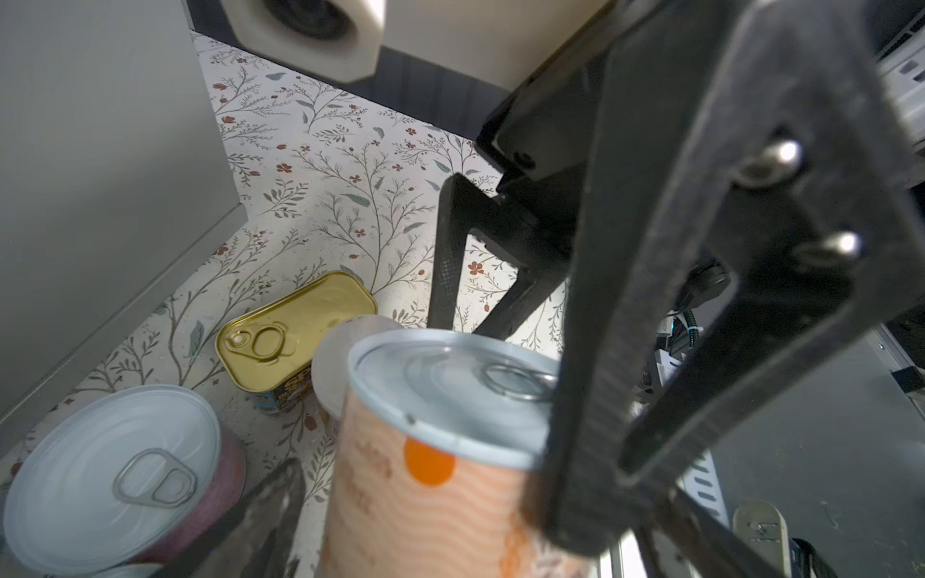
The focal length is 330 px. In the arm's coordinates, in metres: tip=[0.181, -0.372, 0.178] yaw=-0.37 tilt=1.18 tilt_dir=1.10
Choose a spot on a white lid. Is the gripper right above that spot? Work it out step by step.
White lid: pixel (85, 514)
Where the gripper would land: (460, 477)
Offset right in the picture ≈ -0.144 m
Offset up in the picture ≈ 0.002 m
Picture right, in the arm's axes = (cos(yaw), sin(yaw)) = (cos(-0.37), sin(-0.37)) = (0.932, -0.362)
Picture up, in the arm's axes = (-sin(yaw), cos(yaw)) = (0.362, 0.932)
Move = offset right × picture right + offset up × picture up = -0.144 × (0.932, -0.362) + 0.002 × (0.362, 0.932) = (-0.133, 0.054) m
New position = tip + move = (0.181, -0.372) + (-0.133, 0.054) = (0.048, -0.318) m
Distance to move = √((-0.133)² + 0.054²) = 0.144 m
Lined up (within 0.02 m)? 0.144 ≥ 0.02, so no
